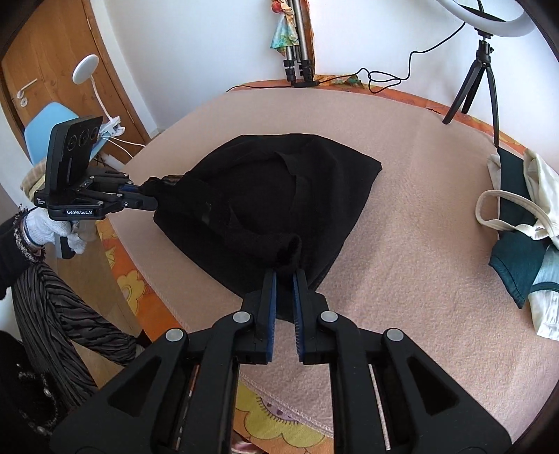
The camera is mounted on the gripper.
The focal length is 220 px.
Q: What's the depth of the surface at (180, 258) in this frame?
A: 21.8 centimeters
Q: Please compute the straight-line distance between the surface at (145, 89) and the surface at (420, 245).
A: 173.4 centimeters
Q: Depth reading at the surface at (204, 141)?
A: 38.6 centimeters
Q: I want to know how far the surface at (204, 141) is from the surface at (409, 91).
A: 49.0 centimeters
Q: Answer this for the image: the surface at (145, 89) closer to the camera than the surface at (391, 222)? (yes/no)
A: no
